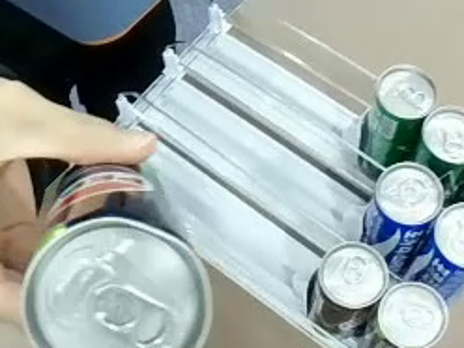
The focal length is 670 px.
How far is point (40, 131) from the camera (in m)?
0.261
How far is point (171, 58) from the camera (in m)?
0.705
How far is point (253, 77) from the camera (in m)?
0.703
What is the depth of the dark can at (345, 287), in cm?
49.3
